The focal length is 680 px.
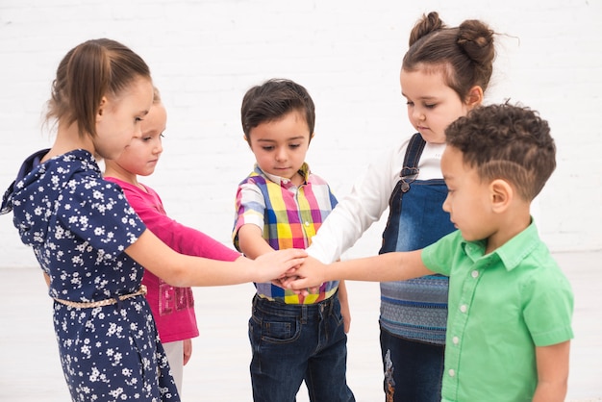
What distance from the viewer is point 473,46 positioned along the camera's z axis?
1474 mm

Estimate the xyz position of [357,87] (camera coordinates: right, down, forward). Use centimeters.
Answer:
(35, -70, 426)

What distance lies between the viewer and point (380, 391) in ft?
8.14

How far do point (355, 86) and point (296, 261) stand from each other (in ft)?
9.48

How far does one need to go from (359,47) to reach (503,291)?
3.31 metres

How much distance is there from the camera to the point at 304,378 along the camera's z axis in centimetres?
178

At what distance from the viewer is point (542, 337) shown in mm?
1059

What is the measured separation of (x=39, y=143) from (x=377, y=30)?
7.38ft

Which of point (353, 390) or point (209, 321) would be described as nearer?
point (353, 390)

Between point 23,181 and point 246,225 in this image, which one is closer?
point 23,181

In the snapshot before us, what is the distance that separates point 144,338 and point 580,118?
3770 millimetres

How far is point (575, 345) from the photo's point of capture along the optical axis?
9.49 feet

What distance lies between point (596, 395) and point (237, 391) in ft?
4.19

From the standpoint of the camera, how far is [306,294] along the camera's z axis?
159 cm

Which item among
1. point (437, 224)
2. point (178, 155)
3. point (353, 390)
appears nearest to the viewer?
point (437, 224)

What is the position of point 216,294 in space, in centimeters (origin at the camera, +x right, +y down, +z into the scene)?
(-47, 53, 386)

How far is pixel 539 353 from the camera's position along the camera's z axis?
108 centimetres

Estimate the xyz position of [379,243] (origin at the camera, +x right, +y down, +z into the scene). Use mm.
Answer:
(511, 279, 4457)

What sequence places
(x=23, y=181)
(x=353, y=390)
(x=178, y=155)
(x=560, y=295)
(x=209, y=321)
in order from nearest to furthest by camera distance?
(x=560, y=295) < (x=23, y=181) < (x=353, y=390) < (x=209, y=321) < (x=178, y=155)

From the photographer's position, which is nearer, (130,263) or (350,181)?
(130,263)

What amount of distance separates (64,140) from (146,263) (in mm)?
277

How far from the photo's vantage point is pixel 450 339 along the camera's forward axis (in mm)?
1208

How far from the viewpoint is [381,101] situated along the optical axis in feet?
14.1
